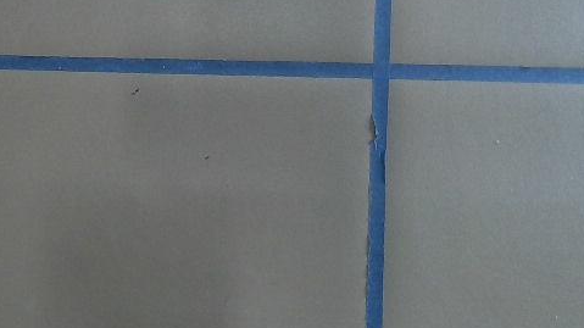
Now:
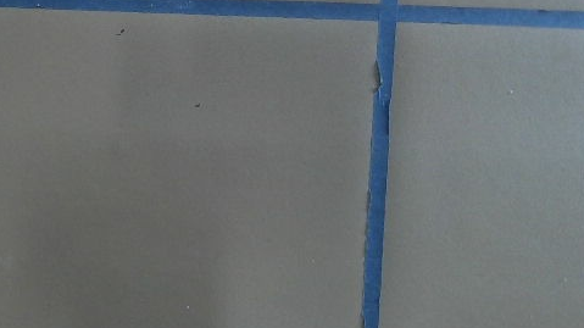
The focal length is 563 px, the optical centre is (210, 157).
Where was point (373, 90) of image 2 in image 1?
[369, 142]
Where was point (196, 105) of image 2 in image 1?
[206, 158]
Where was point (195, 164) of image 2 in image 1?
[205, 212]
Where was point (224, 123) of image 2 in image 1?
[232, 174]
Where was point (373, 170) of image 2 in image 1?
[372, 216]
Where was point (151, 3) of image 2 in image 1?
[163, 64]
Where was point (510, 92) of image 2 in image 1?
[496, 142]
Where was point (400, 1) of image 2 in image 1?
[392, 60]
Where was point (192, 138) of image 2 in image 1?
[202, 188]
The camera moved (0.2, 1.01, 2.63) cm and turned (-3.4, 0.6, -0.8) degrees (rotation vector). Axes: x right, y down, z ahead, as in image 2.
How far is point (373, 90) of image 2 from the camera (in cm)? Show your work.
Match in image 1: (369, 142)
Lens distortion: small
Without the rotation = (369, 142) rotated by (3.4, -0.6, 0.8) degrees = (364, 111)
Shift in y = 111 - 90 = 21 px
Pixels from centre = 111 - 157 = -46 px
Depth = (focal length * move down - pixels from centre * move ahead) / shift = (563 * 1.01 - (-46) * 2.63) / 21 = (568.63 - (-120.98)) / 21 = 689.61 / 21 = 32.8 cm
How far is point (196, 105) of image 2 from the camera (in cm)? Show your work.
Match in image 1: (206, 158)
Lens distortion: small
Without the rotation = (206, 158) rotated by (3.4, -0.6, 0.8) degrees = (200, 124)
Shift in y = 124 - 105 = 19 px
Pixels from centre = 124 - 157 = -33 px
Depth = (focal length * move down - pixels from centre * move ahead) / shift = (563 * 1.01 - (-33) * 2.63) / 19 = (568.63 - (-86.79)) / 19 = 655.42 / 19 = 34.5 cm
